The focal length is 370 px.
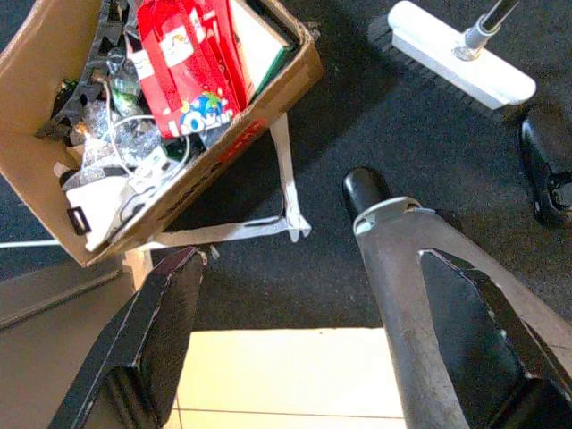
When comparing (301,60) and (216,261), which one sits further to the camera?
(216,261)

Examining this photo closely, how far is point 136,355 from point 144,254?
0.71 metres

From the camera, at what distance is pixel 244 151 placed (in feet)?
2.10

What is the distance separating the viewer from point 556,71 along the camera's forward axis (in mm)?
547

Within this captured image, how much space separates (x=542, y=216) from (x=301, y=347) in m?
0.47

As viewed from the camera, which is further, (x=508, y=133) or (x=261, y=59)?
(x=508, y=133)

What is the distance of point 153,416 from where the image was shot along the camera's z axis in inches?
2.95

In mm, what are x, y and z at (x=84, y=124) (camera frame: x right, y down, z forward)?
(-363, -154, 646)

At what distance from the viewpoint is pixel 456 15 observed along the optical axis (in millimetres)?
563

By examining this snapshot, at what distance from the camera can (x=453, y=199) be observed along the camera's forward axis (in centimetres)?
59.7

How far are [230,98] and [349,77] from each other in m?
0.24

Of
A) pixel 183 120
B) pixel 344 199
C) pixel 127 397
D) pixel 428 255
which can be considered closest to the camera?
pixel 127 397

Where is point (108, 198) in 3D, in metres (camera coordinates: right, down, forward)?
(-0.283, -0.020, 0.572)

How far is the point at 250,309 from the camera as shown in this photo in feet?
2.28

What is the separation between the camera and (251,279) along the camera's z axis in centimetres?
68.4

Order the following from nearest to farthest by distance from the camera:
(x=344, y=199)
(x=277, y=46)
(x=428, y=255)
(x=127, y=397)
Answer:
(x=127, y=397), (x=428, y=255), (x=277, y=46), (x=344, y=199)

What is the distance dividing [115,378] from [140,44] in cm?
57.8

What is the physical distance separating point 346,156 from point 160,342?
1.877 ft

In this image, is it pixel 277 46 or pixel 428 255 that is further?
pixel 277 46

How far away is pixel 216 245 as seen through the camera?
69.0cm

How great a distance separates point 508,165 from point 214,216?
506 millimetres

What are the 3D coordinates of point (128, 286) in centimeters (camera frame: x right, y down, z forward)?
(-31.7, 14.9, 71.8)

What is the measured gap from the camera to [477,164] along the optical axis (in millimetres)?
583
